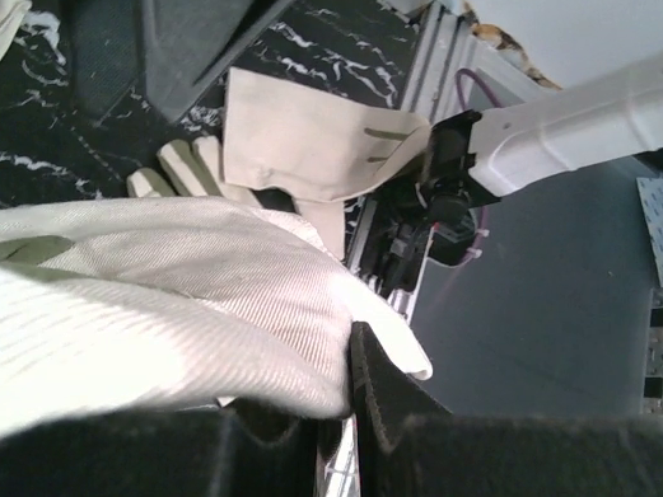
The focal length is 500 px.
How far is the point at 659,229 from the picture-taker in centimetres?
79.9

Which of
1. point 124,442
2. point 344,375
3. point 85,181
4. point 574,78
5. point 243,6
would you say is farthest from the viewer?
point 574,78

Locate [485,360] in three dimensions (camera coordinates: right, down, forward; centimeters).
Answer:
(18.5, 13.4, 58.9)

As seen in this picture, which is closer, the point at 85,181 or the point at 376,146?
the point at 85,181

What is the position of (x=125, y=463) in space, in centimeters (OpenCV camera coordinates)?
(-1.3, 1.4, 3.2)

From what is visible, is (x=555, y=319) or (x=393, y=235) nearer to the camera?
(x=393, y=235)

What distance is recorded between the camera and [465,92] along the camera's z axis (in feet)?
2.210

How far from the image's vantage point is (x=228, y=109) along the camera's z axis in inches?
19.54

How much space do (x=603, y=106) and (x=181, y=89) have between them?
1.059 ft

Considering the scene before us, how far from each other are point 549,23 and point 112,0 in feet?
2.044

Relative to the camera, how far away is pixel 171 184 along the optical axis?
46.6 cm

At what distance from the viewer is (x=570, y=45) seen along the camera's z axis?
0.675 meters

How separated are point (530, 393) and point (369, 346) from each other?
22.52 inches

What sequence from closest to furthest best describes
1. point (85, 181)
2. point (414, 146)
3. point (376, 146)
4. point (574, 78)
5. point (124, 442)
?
point (124, 442) < point (85, 181) < point (414, 146) < point (376, 146) < point (574, 78)

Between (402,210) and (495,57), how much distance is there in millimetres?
325

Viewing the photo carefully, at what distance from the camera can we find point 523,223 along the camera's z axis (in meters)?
0.667

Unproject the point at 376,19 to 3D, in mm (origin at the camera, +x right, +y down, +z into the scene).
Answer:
(56, -286, 631)

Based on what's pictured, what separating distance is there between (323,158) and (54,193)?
0.260m

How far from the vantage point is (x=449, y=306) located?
58.2 cm

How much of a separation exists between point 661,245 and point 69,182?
0.843 metres

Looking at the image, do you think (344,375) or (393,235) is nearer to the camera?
(344,375)

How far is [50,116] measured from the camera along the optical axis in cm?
43.6

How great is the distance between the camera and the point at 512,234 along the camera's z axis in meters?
0.653
